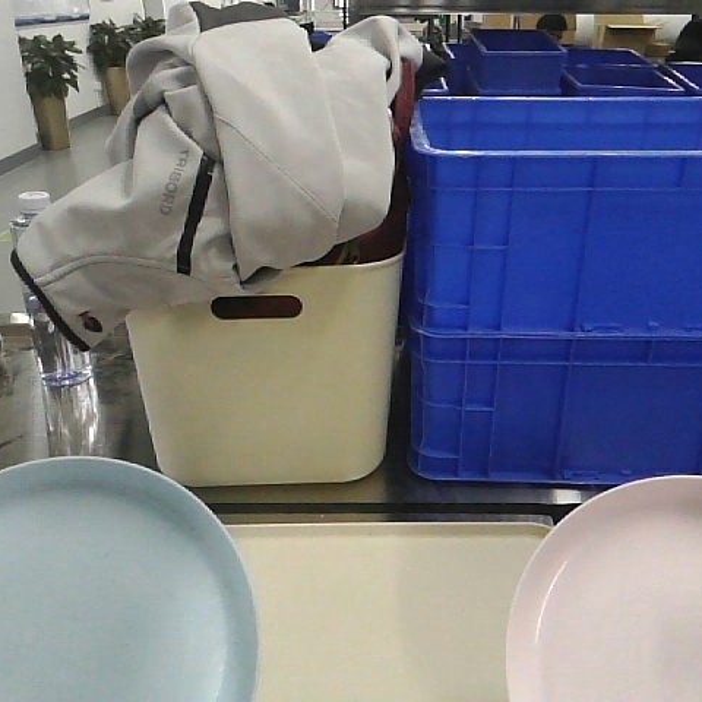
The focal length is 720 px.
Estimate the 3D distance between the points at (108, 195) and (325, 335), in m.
0.210
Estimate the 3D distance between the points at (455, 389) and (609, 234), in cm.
19.2
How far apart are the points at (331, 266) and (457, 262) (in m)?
0.108
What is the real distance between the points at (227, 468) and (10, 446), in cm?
27.0
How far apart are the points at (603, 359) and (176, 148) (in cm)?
40.5
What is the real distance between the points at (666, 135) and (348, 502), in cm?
57.2
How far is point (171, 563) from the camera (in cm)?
36.6
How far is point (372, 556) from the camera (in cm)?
61.8
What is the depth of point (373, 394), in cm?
66.6
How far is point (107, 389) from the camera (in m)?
0.887
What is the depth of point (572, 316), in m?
0.629
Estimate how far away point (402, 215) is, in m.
0.635
